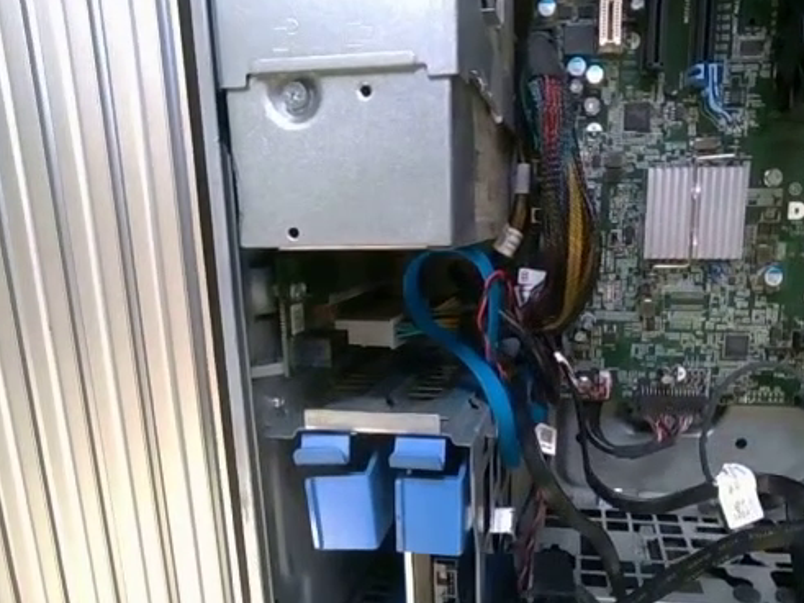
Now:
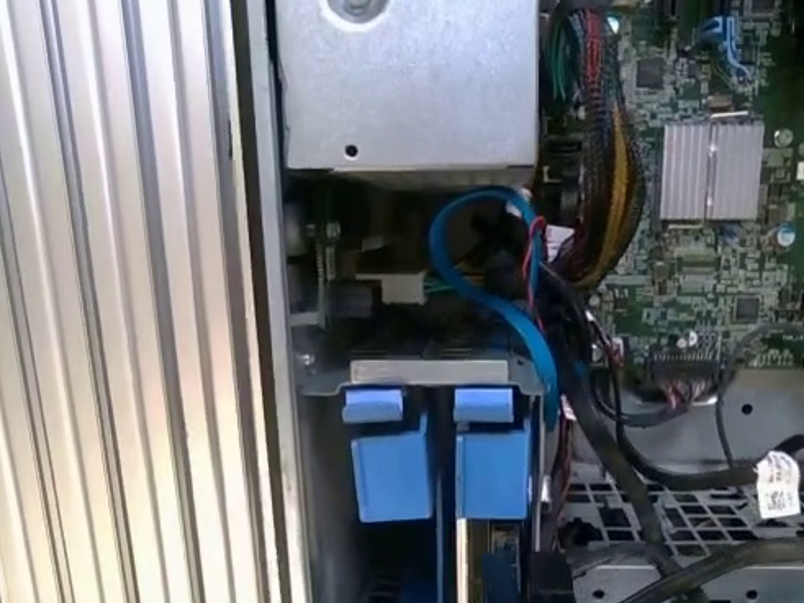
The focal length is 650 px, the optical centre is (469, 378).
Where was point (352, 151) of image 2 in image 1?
[294, 233]
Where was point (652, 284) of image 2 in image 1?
[640, 320]
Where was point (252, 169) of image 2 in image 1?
[209, 248]
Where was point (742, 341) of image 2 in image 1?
[730, 378]
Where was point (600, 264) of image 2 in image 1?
[565, 310]
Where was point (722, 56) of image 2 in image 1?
[706, 101]
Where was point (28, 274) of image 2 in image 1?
[85, 299]
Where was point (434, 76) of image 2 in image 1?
[361, 168]
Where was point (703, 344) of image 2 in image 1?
[691, 380]
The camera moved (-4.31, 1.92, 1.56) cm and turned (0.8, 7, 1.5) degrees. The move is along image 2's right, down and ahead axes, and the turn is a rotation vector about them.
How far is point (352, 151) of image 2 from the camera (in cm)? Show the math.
In image 1: (294, 233)
Lens distortion: small
Without the rotation = (294, 233) rotated by (-0.8, -7, -1.5) degrees = (202, 242)
Shift in x = 202 - 352 = -150 px
Pixels from centre = 202 - 469 = -267 px
Depth = (focal length * move right - pixels from centre * move ahead) / shift = (650 * (-4.31) - (-267) * 1.56) / (-150) = (-2801.5 - (-416.52)) / (-150) = -2384.98 / (-150) = 15.9 cm
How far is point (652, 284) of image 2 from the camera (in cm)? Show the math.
In image 1: (640, 320)
Lens distortion: small
Without the rotation = (640, 320) rotated by (-0.8, -7, -1.5) degrees = (556, 327)
Shift in x = 556 - 652 = -96 px
Pixels from centre = 556 - 469 = 87 px
Depth = (focal length * move right - pixels from centre * move ahead) / shift = (650 * (-4.31) - 87 * 1.56) / (-96) = (-2801.5 - 135.72) / (-96) = -2937.22 / (-96) = 30.6 cm
